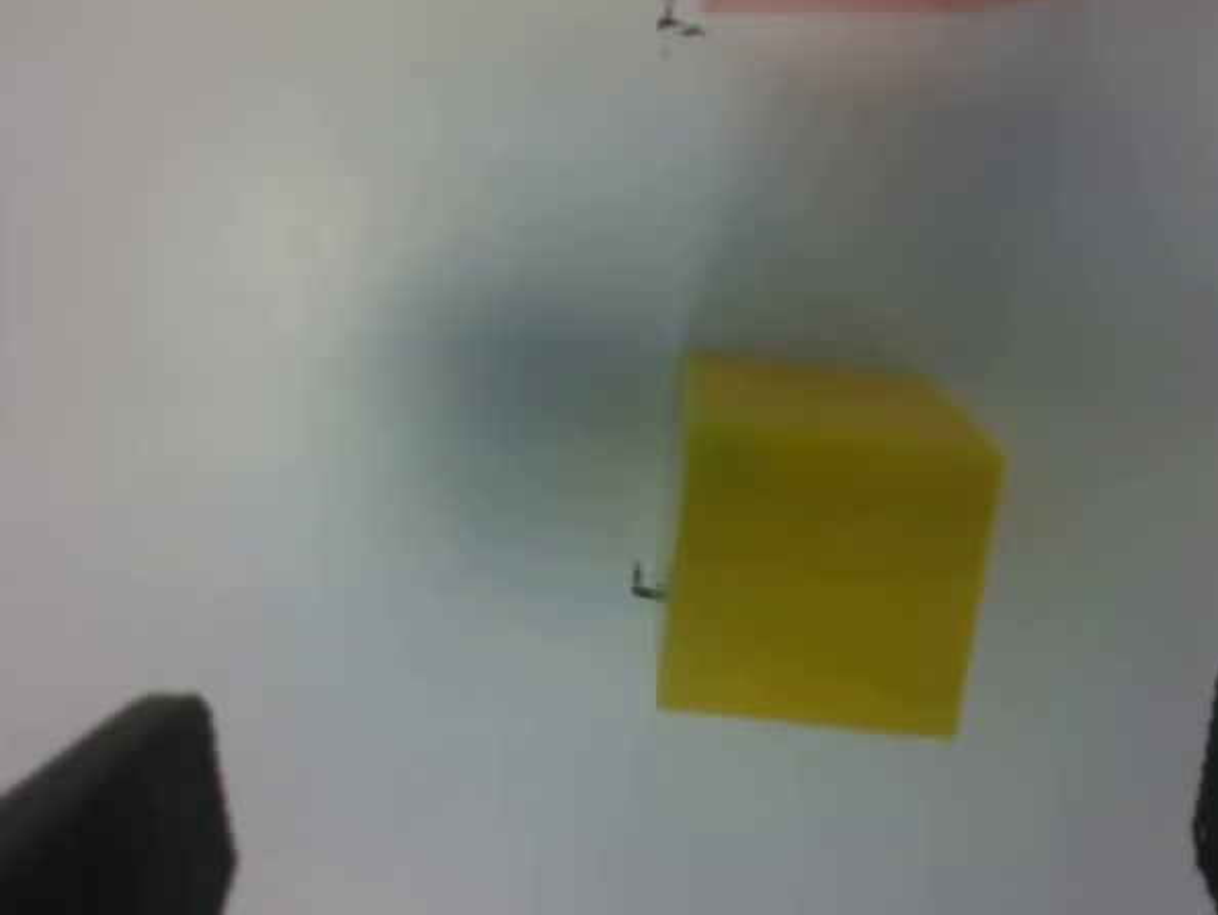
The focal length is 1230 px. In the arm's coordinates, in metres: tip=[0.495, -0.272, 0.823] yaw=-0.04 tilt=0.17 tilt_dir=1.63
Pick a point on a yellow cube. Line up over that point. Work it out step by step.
Yellow cube: pixel (821, 540)
Where the gripper would land: (692, 611)
Gap right in the picture ~ 0.016 m
Gap up in the picture ~ 0.009 m
Picture right, in the arm's axes = (cos(yaw), sin(yaw)) = (cos(-0.04), sin(-0.04)) = (0.999, -0.040)
Picture up, in the arm's axes = (-sin(yaw), cos(yaw)) = (0.040, 0.999)
Move = gap right * picture right + gap up * picture up = 0.016 * (0.999, -0.040) + 0.009 * (0.040, 0.999) = (0.016, 0.008) m
Goal = tip + move = (0.495, -0.272) + (0.016, 0.008) = (0.511, -0.264) m
Length of the move = sqrt(0.016**2 + 0.008**2) = 0.018 m
Lined up before moving (within 0.02 m)? 0.018 < 0.02, so yes
